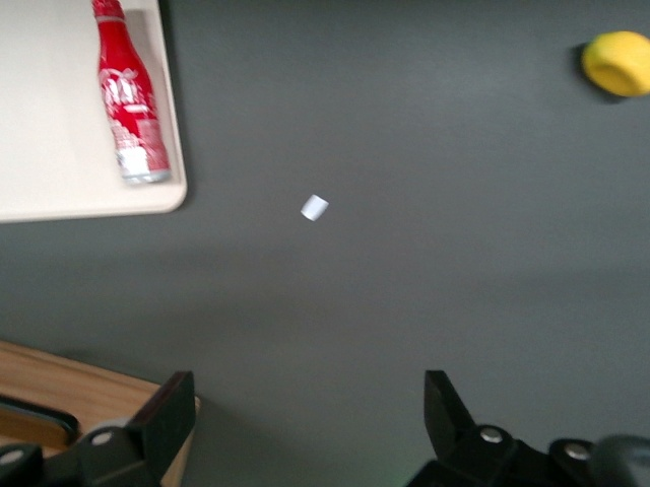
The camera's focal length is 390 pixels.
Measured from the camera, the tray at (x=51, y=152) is 46.9 centimetres away.
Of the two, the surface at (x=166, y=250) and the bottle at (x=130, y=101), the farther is the surface at (x=166, y=250).
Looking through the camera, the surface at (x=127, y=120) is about 41.8 centimetres away.
